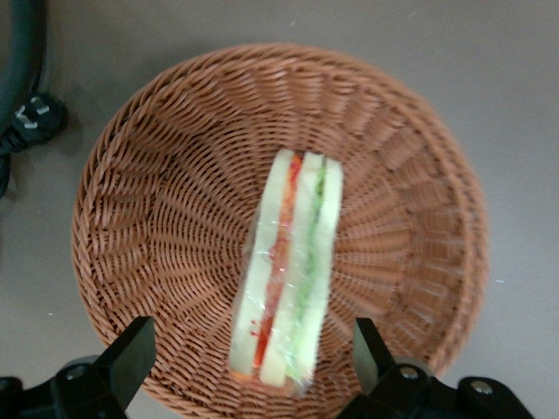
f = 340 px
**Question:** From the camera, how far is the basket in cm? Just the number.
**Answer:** 26.9

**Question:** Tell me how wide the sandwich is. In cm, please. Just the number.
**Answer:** 5.1

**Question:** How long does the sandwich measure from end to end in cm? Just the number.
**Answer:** 14.8

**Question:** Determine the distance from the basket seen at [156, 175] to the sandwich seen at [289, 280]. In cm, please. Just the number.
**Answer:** 14.4

